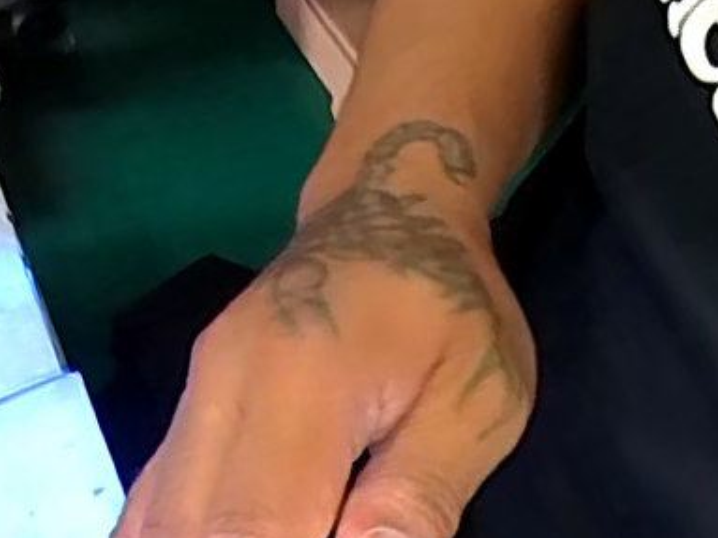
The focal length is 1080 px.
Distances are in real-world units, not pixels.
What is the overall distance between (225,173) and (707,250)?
3.775 ft

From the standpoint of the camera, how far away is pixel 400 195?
0.299 m

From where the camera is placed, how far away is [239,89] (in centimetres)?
147.8

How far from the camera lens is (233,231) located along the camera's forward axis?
1368 mm

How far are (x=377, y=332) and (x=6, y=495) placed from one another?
0.246m

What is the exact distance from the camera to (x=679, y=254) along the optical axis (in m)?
0.300

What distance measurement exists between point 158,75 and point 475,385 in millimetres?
1277

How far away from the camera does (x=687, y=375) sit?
297 mm

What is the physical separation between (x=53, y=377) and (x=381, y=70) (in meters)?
0.212

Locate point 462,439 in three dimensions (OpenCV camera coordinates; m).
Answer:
(0.023, 0.039, 0.255)

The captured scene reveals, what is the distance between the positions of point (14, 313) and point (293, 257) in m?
0.235

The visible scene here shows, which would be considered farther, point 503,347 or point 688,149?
point 688,149

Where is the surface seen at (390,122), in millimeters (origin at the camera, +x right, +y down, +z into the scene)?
(9, -44, 323)

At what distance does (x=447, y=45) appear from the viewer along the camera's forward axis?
348mm

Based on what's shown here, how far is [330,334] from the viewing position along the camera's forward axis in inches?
9.76

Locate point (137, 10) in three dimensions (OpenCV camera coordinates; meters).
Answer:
(-0.304, -0.356, 1.448)

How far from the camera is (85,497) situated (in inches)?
17.11

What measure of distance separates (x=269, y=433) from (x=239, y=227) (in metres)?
1.148

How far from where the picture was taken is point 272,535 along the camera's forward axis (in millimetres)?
225
